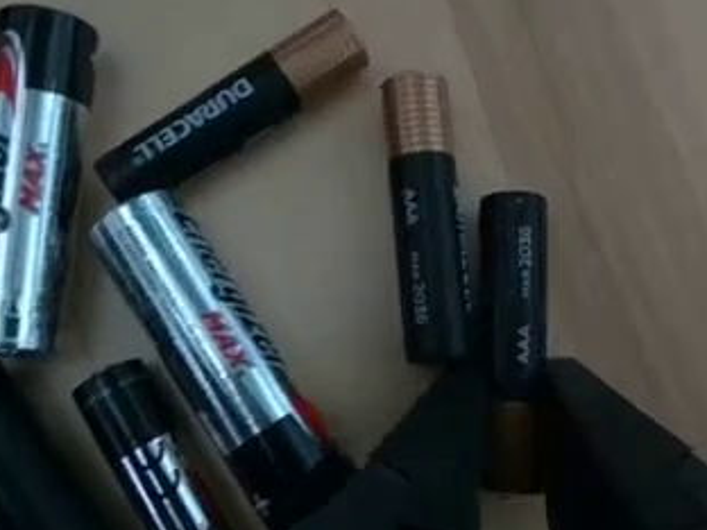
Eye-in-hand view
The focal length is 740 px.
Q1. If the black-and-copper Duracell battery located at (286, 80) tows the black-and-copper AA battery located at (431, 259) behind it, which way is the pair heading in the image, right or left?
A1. left

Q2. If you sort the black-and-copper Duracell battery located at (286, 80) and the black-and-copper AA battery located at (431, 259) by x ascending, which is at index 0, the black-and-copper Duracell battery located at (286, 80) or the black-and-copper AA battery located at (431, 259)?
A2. the black-and-copper Duracell battery

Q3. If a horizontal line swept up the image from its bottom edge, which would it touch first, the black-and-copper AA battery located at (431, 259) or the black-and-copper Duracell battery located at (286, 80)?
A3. the black-and-copper AA battery

